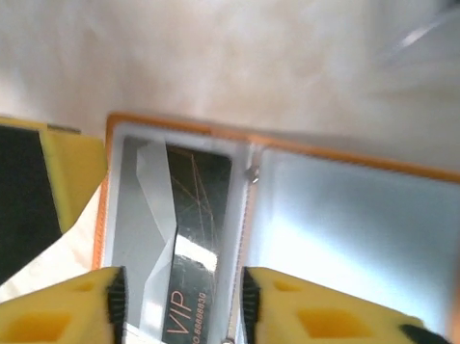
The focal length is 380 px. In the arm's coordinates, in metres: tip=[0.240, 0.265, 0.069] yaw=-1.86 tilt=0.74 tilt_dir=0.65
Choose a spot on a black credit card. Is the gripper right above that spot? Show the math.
Black credit card: at (200, 174)
Going straight down, the gripper lands at: (277, 233)
Offset right in the image ≈ -0.030 m
Offset up in the image ≈ 0.020 m
Image right, in the arm's axes = (cos(yaw), sin(yaw)) = (cos(-1.86), sin(-1.86)) = (-0.285, -0.958)
Image up, in the arm's axes = (-sin(yaw), cos(yaw)) = (0.958, -0.285)
Move = offset right * image right + offset up * image up = -0.030 * (-0.285, -0.958) + 0.020 * (0.958, -0.285) = (0.028, 0.023) m
Goal = tip + move = (0.240, 0.265) + (0.028, 0.023) = (0.268, 0.288) m
Distance to move = sqrt(0.028^2 + 0.023^2) = 0.036 m
Lined up (within 0.02 m)? 0.036 >= 0.02, so no
